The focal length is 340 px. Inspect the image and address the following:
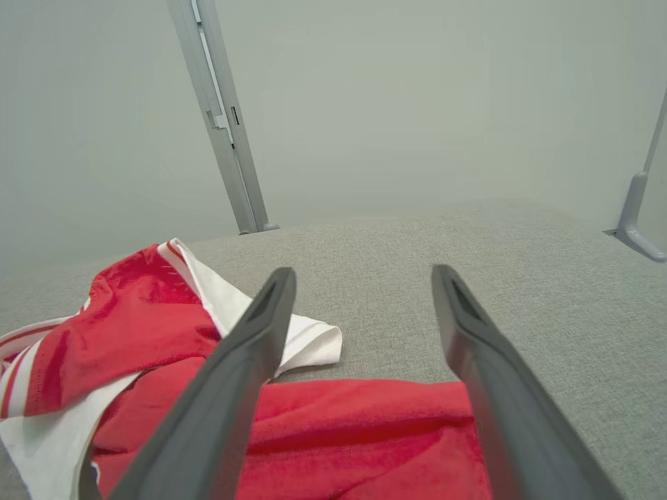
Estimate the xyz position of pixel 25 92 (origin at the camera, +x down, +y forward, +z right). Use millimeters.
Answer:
(-299, 648, -583)

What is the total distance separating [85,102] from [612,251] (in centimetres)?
88.8

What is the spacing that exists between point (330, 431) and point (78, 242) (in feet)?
2.849

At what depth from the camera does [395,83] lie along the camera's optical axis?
27.54 inches

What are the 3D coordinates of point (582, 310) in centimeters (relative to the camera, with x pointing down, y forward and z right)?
(5.1, 27.2, 20.7)

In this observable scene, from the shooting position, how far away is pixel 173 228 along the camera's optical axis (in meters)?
0.802

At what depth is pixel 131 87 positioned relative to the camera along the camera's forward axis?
66.1 cm

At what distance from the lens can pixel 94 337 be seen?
0.727ft

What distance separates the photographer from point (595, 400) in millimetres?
205

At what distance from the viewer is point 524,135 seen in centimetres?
77.0

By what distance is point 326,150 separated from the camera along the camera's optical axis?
0.755 m

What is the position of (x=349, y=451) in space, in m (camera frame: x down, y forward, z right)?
(0.096, 0.161, 0.008)

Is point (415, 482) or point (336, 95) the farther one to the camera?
point (336, 95)

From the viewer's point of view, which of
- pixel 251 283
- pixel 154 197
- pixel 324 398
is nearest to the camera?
pixel 324 398

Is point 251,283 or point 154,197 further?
point 154,197

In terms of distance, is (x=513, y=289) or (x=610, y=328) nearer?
(x=610, y=328)

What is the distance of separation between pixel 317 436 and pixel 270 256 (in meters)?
0.270

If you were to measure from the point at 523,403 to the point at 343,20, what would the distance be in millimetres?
741

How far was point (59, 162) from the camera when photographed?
2.341 ft

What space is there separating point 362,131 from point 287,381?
61.5cm

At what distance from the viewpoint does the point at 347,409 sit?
16.6 centimetres

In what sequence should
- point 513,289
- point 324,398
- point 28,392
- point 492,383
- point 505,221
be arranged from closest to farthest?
1. point 492,383
2. point 324,398
3. point 28,392
4. point 513,289
5. point 505,221
